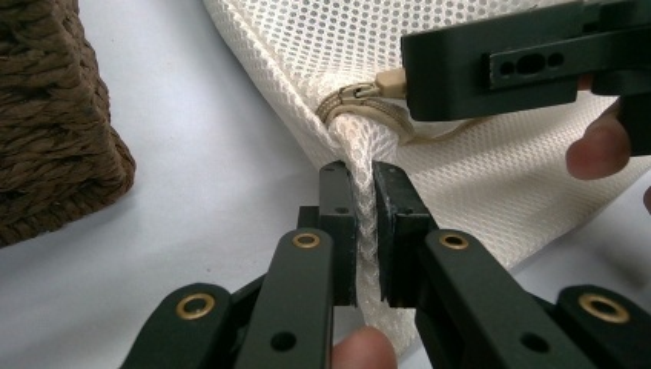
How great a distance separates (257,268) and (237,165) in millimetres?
42

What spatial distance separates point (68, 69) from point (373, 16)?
0.116 meters

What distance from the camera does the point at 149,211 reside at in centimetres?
11.1

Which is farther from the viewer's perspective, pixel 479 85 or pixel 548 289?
pixel 548 289

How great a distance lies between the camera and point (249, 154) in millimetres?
133

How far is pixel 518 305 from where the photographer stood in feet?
0.176

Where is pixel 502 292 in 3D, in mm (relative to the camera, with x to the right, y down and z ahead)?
(30, 18, 57)

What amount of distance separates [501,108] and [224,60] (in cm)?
12.6

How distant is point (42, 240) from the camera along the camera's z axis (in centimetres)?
9.8

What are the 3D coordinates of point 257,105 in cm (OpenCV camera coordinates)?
(-3.1, -3.5, 14.8)

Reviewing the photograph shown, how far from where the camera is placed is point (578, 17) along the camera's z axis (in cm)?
7.5

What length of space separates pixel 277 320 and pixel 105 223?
0.083 metres

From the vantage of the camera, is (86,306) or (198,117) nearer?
(86,306)

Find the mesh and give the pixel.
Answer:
(475, 176)

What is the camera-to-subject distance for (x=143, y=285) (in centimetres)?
9.9

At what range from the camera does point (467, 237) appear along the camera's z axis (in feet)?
0.238

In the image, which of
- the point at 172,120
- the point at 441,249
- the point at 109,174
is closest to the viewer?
the point at 441,249

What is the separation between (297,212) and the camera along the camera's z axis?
0.409 feet
